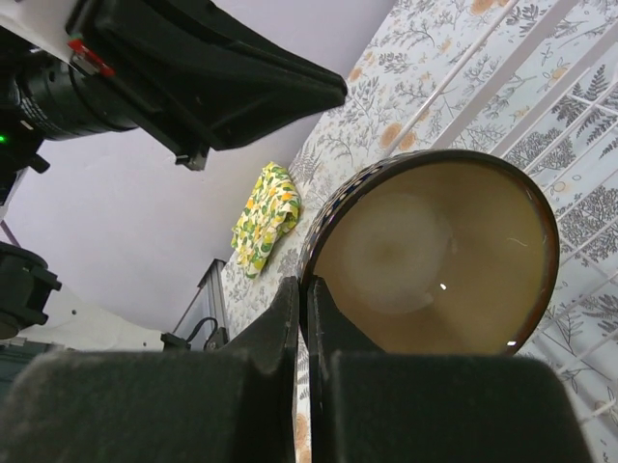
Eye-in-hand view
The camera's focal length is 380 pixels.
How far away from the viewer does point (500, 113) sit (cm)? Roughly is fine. 39cm.
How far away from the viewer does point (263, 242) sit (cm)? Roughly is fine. 66cm.
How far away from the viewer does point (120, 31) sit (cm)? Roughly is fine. 16cm.
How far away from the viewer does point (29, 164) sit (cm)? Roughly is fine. 25cm.
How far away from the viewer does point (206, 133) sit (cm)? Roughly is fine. 22cm.
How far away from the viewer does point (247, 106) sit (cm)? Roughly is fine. 21cm.
